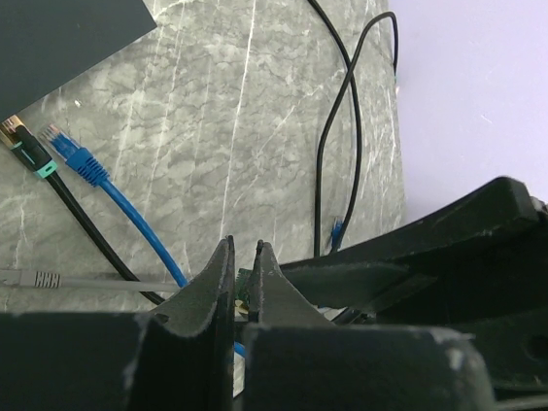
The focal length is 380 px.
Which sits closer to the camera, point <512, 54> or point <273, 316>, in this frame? Of point <512, 54> and point <273, 316>, the one in front from the camera's view is point <273, 316>.
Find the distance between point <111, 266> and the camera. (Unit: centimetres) The distance from the camera to point <111, 266> is 25.0 centimeters.
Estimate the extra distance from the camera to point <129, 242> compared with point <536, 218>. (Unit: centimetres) Point <129, 242> is more remote from the camera than point <536, 218> by 12.8 centimeters.
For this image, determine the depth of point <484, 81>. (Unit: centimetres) The distance from the camera to point <484, 81> is 63.1 centimeters.
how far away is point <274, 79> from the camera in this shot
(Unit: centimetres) Point <274, 79> is at a depth of 39.9 centimeters.
